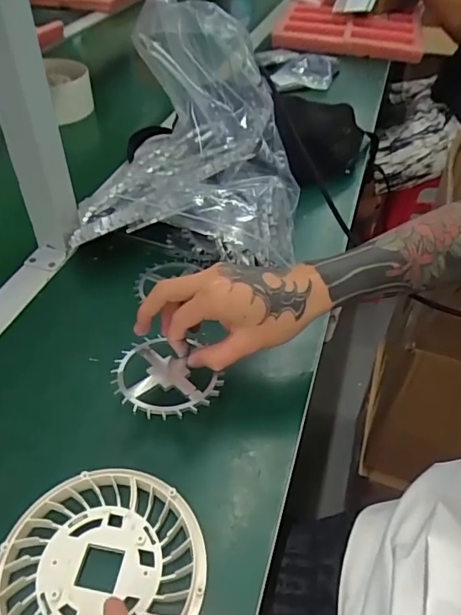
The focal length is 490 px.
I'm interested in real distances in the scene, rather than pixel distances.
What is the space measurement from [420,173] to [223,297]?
1069 mm

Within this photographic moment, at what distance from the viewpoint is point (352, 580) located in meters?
0.397

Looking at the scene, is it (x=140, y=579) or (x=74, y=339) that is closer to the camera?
(x=140, y=579)

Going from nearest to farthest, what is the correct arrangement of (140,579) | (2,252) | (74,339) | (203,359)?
(140,579)
(203,359)
(74,339)
(2,252)

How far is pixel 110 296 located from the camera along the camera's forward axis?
1.722ft

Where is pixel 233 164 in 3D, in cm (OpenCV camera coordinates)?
(0.3, -15.2, 51.6)

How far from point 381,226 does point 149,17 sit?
1.182 meters

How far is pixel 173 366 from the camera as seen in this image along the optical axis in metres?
0.393

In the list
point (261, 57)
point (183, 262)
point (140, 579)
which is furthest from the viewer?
point (261, 57)

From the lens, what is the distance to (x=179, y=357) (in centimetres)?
39.9

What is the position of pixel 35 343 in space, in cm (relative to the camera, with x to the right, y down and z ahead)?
(-19.0, 3.5, 47.0)

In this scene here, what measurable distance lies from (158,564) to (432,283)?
0.312 metres

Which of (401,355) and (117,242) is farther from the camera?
(401,355)

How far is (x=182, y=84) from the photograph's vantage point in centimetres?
52.0

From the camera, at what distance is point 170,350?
0.400 metres

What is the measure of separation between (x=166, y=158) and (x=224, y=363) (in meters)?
0.306

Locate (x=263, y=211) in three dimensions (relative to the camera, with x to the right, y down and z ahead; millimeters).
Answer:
(34, -100, 502)

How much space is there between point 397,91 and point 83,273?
1.445 metres

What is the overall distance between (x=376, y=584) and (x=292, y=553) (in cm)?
7.0

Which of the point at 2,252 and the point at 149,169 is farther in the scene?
the point at 2,252

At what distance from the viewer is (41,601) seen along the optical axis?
0.300 m

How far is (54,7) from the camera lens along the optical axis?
1698 mm

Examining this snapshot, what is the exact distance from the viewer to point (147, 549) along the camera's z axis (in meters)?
0.323
